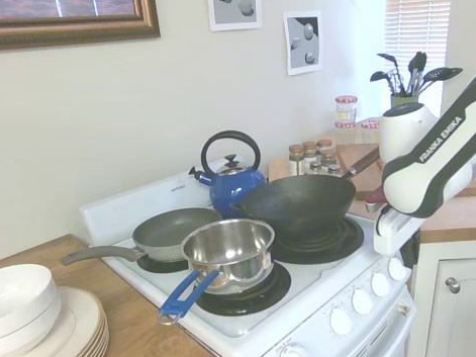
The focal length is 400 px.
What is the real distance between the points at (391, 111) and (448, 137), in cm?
18.0
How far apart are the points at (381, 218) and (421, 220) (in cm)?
12.9
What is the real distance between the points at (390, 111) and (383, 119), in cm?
1.7
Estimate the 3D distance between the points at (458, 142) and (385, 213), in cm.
23.3
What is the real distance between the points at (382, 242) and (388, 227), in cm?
3.5
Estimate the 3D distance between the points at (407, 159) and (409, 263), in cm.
34.5
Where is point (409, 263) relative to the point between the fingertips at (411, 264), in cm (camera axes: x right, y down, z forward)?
-0.8, -0.4, -1.0
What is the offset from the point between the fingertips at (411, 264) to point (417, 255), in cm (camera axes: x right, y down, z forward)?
0.6, -2.2, -1.6
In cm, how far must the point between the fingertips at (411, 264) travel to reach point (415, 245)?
5.7
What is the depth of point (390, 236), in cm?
70.5
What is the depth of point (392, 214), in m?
0.712
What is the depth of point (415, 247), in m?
0.803
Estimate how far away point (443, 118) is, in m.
0.499
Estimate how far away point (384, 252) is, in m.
0.725
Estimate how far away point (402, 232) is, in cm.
73.3
